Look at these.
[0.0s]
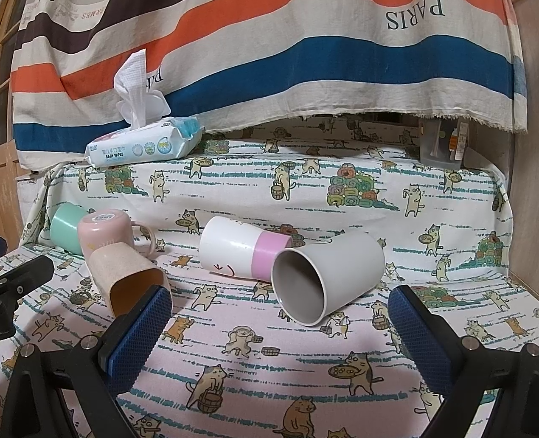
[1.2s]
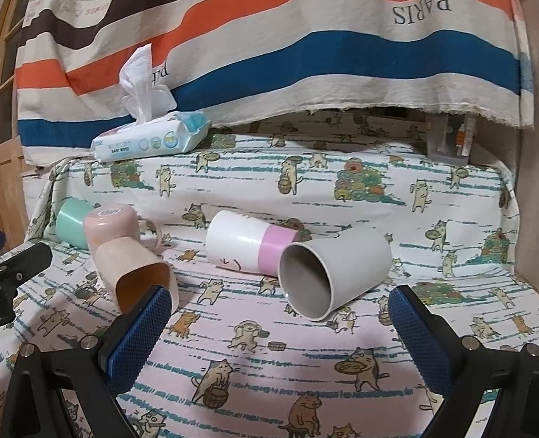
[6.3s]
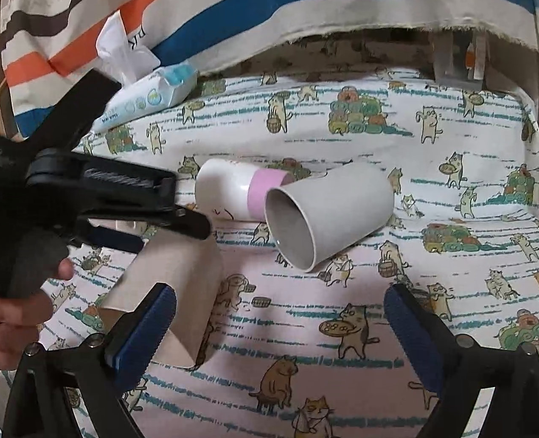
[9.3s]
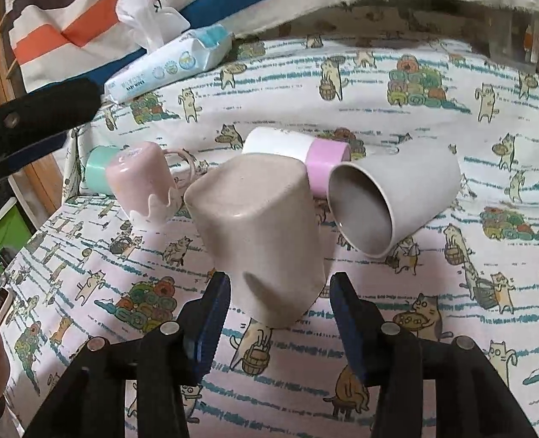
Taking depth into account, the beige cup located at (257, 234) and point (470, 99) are thirty centimetres apart.
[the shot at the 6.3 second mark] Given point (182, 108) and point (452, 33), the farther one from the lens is point (182, 108).
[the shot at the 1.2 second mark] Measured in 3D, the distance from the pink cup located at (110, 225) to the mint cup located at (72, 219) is nineteen centimetres.
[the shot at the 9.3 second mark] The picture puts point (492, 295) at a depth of fifteen centimetres.
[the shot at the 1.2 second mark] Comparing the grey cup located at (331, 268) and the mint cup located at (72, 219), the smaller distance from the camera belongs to the grey cup.
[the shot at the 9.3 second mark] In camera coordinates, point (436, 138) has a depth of twenty-seven centimetres.
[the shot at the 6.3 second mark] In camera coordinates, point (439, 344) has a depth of six centimetres.
